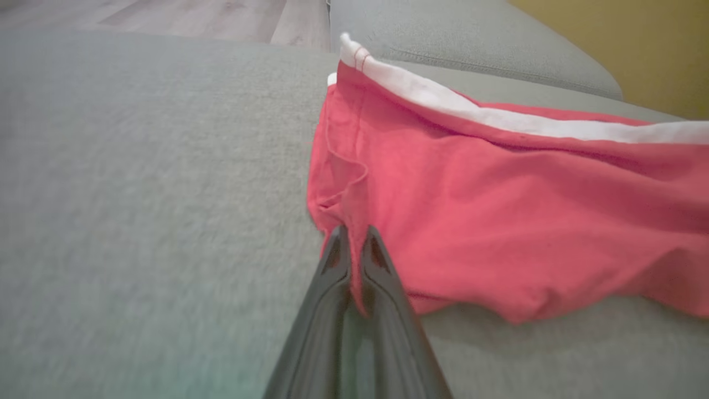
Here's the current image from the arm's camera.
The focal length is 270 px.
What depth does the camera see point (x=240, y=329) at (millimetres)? 83 mm, roughly.
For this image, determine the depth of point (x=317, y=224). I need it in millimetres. About 110 mm.
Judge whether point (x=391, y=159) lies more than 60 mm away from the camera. yep
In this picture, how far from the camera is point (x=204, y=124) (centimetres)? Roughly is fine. It's about 14 cm away.
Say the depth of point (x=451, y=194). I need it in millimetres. 124 mm, roughly.
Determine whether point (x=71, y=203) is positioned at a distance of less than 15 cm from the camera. yep
